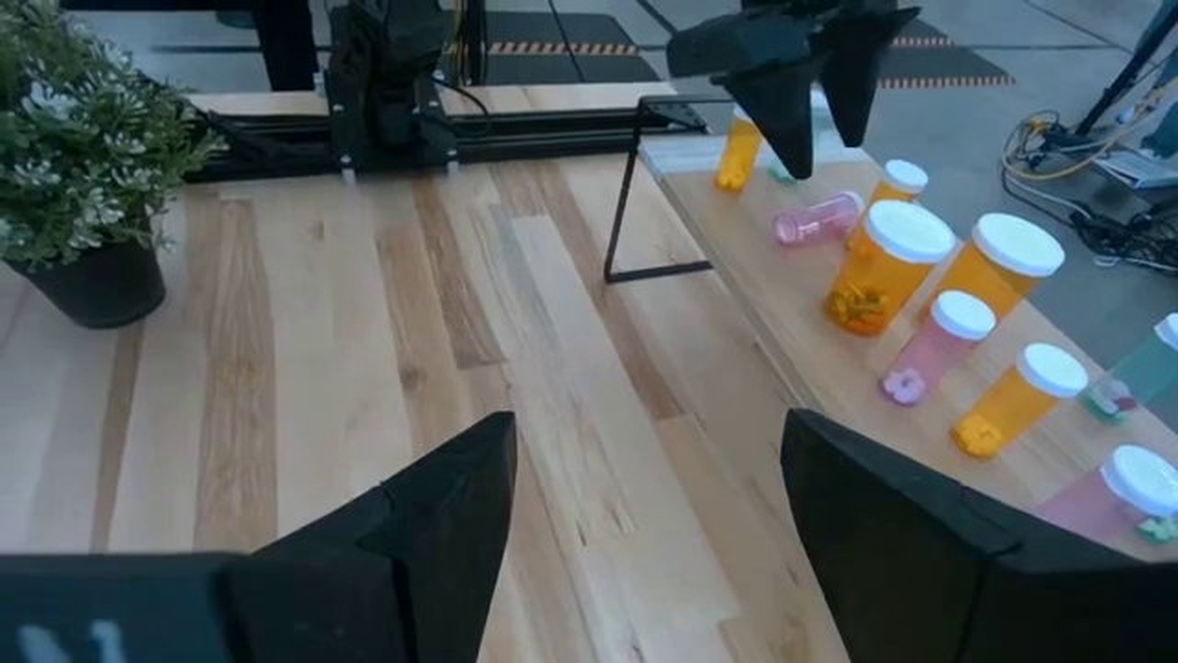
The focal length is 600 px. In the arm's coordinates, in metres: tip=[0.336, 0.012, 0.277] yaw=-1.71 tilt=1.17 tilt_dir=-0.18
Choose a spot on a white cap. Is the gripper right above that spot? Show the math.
White cap: at (1013, 240)
Going straight down, the gripper lands: below the image
Offset right in the image ~ 0.221 m
Offset up in the image ~ 0.199 m
Image right, in the arm's axes = (cos(yaw), sin(yaw)) = (cos(-1.71), sin(-1.71)) = (-0.139, -0.990)
Image up, in the arm's axes = (-sin(yaw), cos(yaw)) = (0.990, -0.139)
Move = offset right * image right + offset up * image up = 0.221 * (-0.139, -0.990) + 0.199 * (0.990, -0.139) = (0.166, -0.246) m
Target = tip + move = (0.336, 0.012) + (0.166, -0.246) = (0.502, -0.234) m
Length of the move = sqrt(0.166**2 + (-0.246)**2) = 0.297 m
Lined up (within 0.02 m)? 0.297 >= 0.02, so no
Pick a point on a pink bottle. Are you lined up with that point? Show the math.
Pink bottle: at (959, 323)
Going straight down, the gripper lands: below the image
Offset right in the image ~ 0.164 m
Offset up in the image ~ 0.134 m
Image right, in the arm's axes = (cos(yaw), sin(yaw)) = (cos(-1.71), sin(-1.71)) = (-0.139, -0.990)
Image up, in the arm's axes = (-sin(yaw), cos(yaw)) = (0.990, -0.139)
Move = offset right * image right + offset up * image up = 0.164 * (-0.139, -0.990) + 0.134 * (0.990, -0.139) = (0.110, -0.181) m
Target = tip + move = (0.336, 0.012) + (0.110, -0.181) = (0.446, -0.169) m
Length of the move = sqrt(0.110**2 + (-0.181)**2) = 0.212 m
Lined up (within 0.02 m)? 0.212 >= 0.02, so no
